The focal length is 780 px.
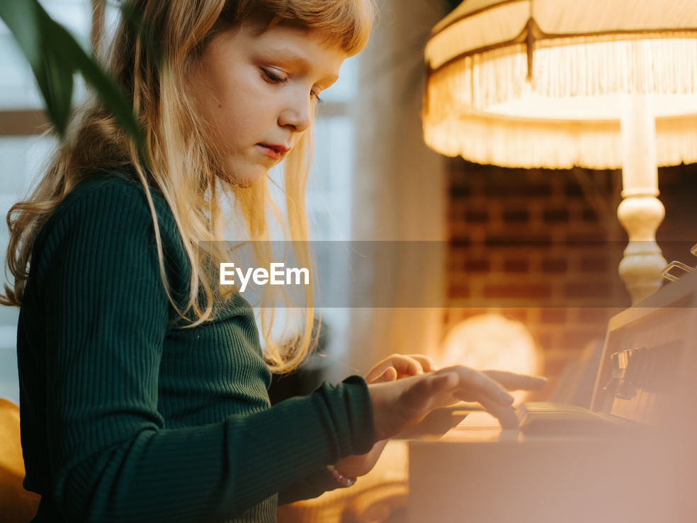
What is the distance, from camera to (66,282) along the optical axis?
597mm

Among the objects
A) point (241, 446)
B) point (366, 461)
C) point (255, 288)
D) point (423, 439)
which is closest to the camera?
point (241, 446)

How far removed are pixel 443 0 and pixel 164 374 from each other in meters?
2.49

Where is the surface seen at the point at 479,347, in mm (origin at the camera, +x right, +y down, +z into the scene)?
(472, 310, 2794)

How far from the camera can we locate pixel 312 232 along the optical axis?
2545 mm

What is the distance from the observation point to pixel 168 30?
77 cm

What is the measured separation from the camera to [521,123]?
155cm

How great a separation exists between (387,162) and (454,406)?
1.97 metres

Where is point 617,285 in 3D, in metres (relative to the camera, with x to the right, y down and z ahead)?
(1.01, 0.09, 2.94)

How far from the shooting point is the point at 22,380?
725 millimetres

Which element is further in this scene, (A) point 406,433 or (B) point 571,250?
(B) point 571,250

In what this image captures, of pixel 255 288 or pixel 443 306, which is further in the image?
pixel 443 306

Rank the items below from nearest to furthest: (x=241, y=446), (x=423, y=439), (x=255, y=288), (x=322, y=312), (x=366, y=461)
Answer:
(x=241, y=446) → (x=423, y=439) → (x=366, y=461) → (x=255, y=288) → (x=322, y=312)

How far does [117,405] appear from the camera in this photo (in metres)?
0.56

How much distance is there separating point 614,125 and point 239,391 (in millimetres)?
1086

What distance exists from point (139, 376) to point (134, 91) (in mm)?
340

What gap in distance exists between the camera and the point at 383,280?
107 inches

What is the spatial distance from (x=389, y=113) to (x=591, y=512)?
2232 millimetres

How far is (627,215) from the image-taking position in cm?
129

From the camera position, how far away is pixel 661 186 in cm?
291

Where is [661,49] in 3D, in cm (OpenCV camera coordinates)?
(49, -33, 122)

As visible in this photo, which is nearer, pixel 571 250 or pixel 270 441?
pixel 270 441

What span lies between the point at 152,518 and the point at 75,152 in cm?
40
